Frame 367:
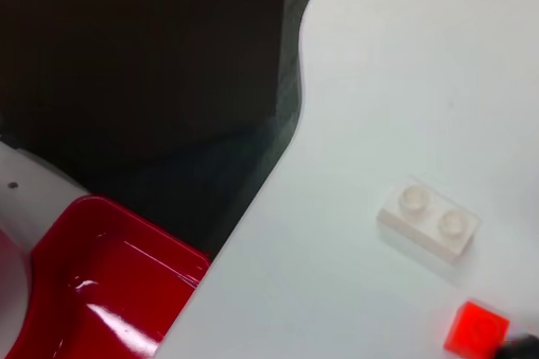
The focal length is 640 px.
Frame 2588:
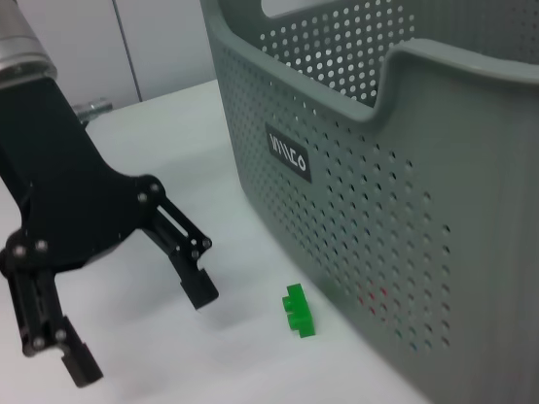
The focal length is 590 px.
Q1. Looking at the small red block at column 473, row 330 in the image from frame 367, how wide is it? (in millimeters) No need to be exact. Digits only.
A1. 16

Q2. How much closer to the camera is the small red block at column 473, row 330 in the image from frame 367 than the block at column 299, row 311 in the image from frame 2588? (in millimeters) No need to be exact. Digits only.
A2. 145

